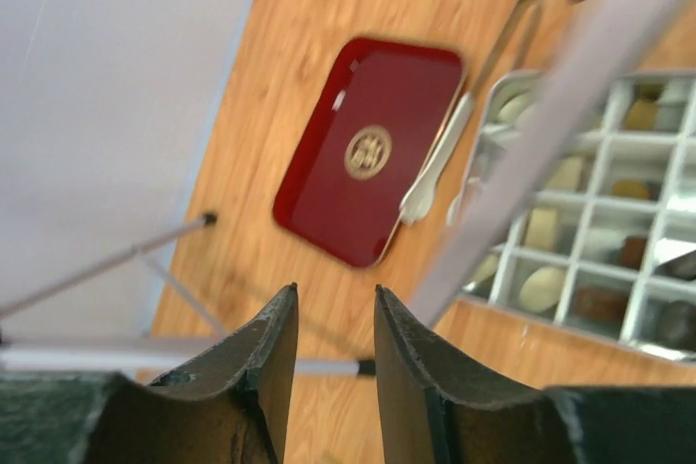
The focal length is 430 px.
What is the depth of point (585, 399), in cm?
3.4
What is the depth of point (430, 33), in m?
0.454
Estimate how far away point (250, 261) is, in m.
0.547
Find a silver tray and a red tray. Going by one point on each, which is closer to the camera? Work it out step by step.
Silver tray: at (641, 175), depth ≈ 30.2 cm
Red tray: at (389, 94), depth ≈ 46.9 cm
Depths: 30.2 < 46.9
Closer to the camera: silver tray
